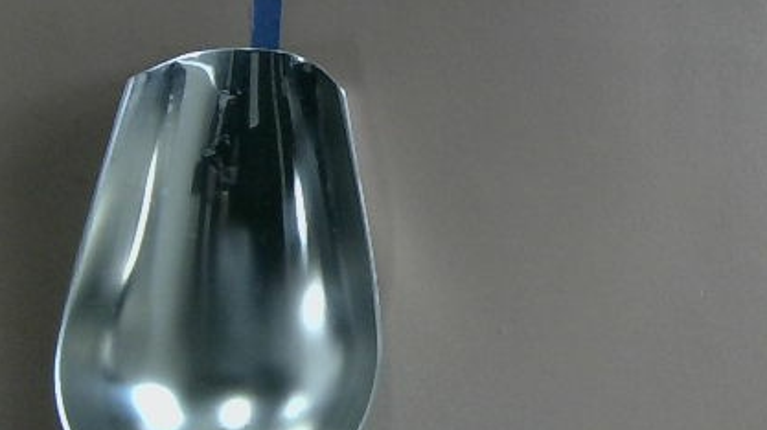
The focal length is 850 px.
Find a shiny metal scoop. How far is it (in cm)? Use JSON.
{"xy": [219, 302], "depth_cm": 27.5}
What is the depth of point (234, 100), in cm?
28.7
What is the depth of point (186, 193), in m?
0.277
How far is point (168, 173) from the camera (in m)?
0.277
